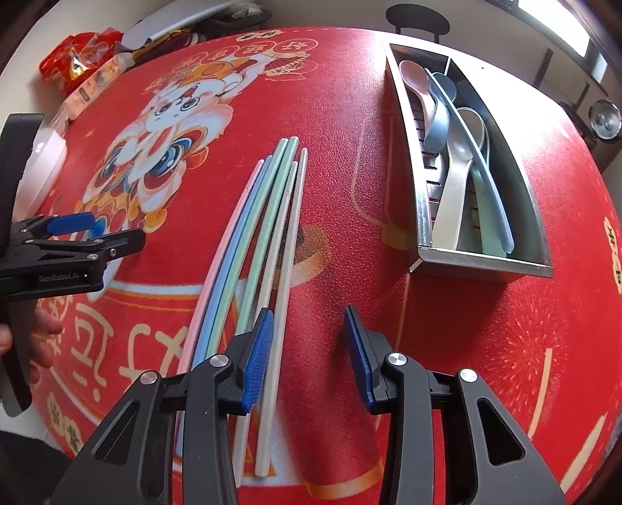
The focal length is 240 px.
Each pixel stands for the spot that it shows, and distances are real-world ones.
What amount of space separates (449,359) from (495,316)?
0.045 meters

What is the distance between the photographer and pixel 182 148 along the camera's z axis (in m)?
0.197

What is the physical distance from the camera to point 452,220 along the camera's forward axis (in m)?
0.123

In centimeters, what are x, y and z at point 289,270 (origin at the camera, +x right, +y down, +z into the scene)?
(-1.0, 0.7, 13.7)

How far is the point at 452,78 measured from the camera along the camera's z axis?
7.33 inches

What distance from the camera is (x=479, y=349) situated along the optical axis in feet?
0.366

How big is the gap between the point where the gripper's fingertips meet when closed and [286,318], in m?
0.013

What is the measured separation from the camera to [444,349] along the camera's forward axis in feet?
0.379

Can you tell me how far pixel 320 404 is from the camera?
0.113 metres

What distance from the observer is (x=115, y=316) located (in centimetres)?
14.2

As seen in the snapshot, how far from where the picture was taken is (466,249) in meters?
0.134

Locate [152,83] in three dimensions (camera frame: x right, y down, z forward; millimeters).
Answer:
(-303, -343, 302)

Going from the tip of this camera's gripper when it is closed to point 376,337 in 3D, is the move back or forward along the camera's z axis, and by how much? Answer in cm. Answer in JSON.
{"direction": "back", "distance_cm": 3.7}

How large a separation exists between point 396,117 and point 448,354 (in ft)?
0.650

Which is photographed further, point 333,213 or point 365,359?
point 333,213

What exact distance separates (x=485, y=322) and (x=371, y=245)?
0.299 ft

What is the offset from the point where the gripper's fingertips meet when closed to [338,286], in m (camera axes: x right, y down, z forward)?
(0.017, -0.020, 0.007)

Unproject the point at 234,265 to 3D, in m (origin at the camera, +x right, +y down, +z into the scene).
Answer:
(-0.043, 0.005, 0.141)

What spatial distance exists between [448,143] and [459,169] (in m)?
0.035

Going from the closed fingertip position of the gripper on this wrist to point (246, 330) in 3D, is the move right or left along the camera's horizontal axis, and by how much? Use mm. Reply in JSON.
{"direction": "left", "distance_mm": 35}

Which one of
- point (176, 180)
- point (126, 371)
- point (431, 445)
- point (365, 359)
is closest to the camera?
point (431, 445)

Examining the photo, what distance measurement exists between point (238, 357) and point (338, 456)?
0.287 feet

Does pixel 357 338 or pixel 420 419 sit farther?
pixel 357 338

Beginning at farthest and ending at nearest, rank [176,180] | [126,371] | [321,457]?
[176,180] → [126,371] → [321,457]

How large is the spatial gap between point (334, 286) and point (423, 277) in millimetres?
55

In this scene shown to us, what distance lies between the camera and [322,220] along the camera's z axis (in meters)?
0.152

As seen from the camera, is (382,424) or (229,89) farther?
(229,89)
